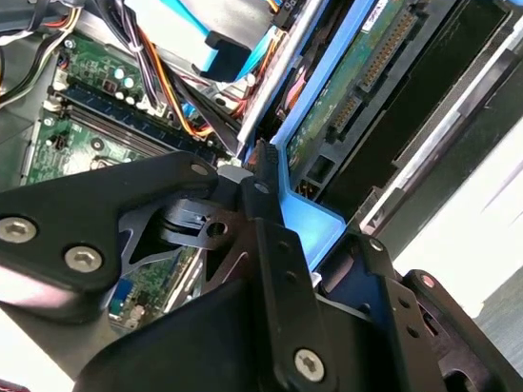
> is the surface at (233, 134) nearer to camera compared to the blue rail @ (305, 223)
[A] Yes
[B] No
B
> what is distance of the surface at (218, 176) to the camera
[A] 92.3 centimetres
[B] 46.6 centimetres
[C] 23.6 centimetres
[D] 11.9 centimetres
D
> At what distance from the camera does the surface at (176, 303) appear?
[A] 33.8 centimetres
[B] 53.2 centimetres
A
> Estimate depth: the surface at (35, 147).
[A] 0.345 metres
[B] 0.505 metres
A
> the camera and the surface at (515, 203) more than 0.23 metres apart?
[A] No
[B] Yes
B
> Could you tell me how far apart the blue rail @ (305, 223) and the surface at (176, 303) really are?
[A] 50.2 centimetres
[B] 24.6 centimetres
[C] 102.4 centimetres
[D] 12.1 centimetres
B
